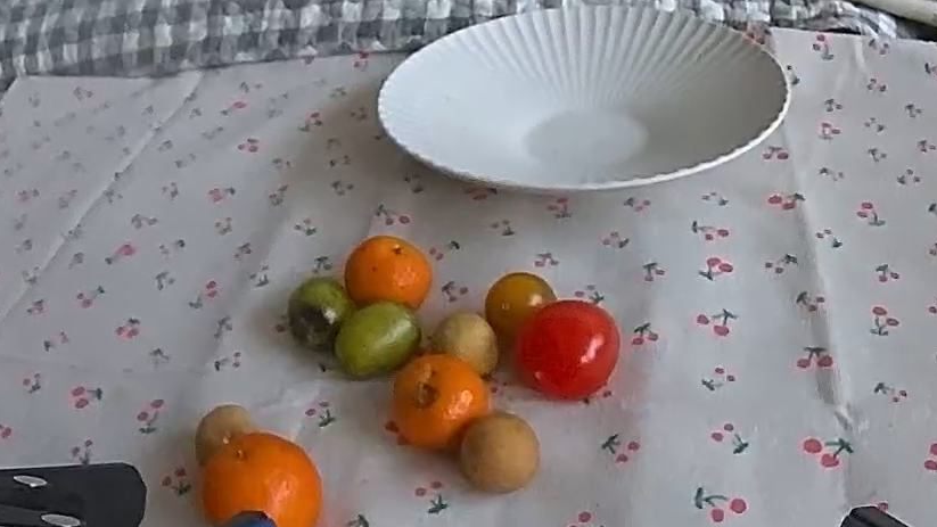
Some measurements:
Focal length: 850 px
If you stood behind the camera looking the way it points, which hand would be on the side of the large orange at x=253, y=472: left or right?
Left.
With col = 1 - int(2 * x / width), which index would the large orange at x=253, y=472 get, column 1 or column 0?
Column 1.
